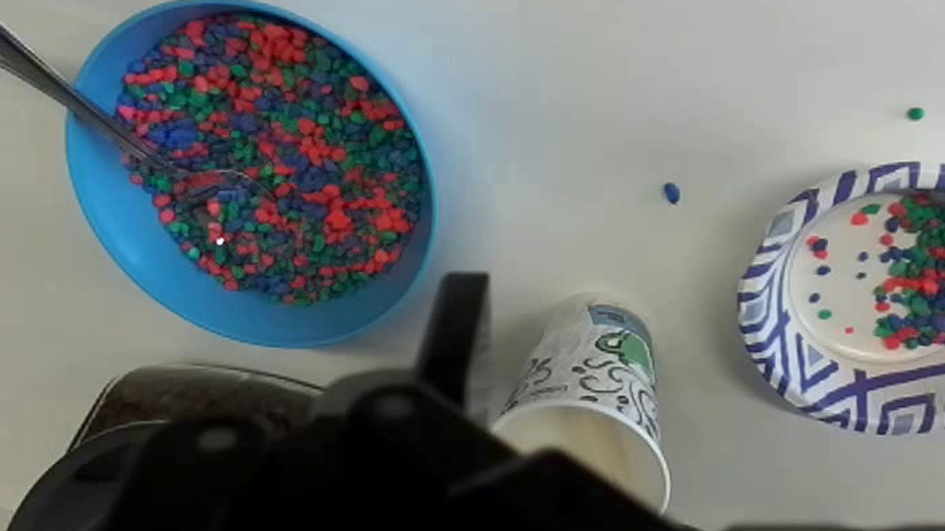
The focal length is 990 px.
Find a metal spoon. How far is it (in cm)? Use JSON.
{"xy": [18, 55], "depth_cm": 42.2}
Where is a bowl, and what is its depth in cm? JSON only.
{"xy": [118, 203], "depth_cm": 48.4}
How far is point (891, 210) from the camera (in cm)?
47.9
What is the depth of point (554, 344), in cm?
48.6
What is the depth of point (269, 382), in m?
0.581
